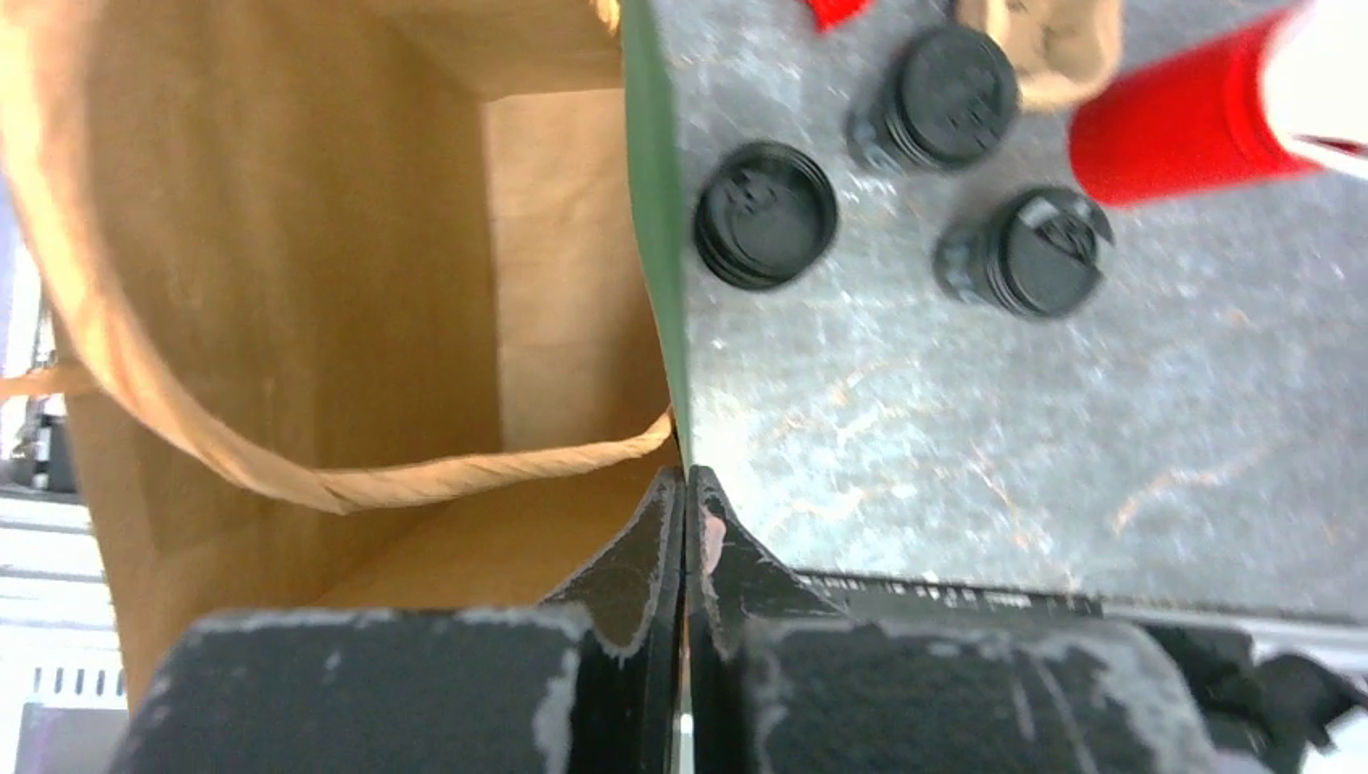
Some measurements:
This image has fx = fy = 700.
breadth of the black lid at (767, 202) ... 10cm
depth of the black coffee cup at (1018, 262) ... 44cm
